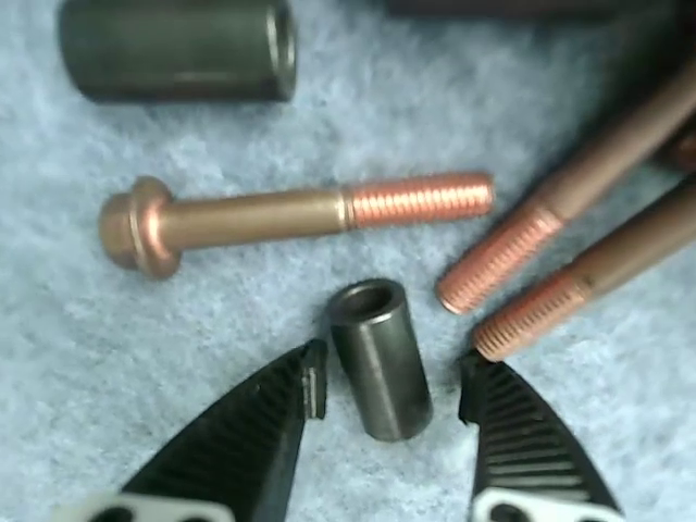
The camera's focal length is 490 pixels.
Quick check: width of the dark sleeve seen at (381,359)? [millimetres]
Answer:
Something like 17 millimetres.
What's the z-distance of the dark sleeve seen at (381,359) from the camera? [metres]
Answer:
I'd estimate 0.104 metres.
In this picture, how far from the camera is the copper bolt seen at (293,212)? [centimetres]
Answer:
Roughly 9.5 centimetres from the viewpoint.
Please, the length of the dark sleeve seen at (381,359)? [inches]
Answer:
It comes to about 1.5 inches.
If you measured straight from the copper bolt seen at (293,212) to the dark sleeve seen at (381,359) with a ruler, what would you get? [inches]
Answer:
Around 1.4 inches.
